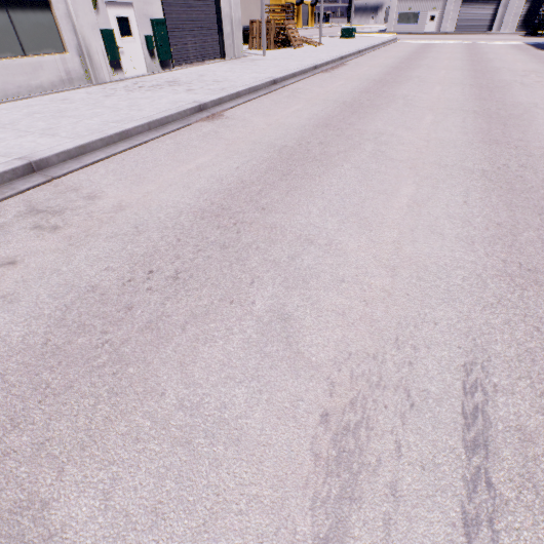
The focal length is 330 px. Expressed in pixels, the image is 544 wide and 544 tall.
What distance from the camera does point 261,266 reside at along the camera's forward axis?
3.58m

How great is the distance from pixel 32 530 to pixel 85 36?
602 inches

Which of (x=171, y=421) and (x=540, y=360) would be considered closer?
(x=171, y=421)

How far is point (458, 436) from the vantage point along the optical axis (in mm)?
2069

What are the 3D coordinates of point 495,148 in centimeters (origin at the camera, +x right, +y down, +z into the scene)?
(455, -252, 657)

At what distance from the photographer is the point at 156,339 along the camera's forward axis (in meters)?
2.80

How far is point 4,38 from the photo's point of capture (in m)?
10.3

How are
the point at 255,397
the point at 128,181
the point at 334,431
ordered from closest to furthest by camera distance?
the point at 334,431, the point at 255,397, the point at 128,181

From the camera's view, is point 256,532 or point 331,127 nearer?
point 256,532

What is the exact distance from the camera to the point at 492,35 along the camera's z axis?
4413 centimetres

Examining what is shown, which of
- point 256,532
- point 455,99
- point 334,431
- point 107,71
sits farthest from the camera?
point 107,71

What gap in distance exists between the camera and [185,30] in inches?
670

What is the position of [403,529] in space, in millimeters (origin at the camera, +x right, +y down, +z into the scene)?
(697, 1356, 1703)

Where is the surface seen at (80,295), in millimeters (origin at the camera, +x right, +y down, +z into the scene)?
(-1875, 228, 3279)

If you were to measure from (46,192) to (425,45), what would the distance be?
36121 millimetres

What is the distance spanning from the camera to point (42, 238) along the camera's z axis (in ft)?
13.6

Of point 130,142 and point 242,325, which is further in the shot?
point 130,142

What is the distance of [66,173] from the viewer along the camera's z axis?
5816 millimetres

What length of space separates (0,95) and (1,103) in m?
0.32

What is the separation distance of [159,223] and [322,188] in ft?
8.25

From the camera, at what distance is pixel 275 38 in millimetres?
23767

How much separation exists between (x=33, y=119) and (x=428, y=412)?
32.9ft

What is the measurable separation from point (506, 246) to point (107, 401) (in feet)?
14.2
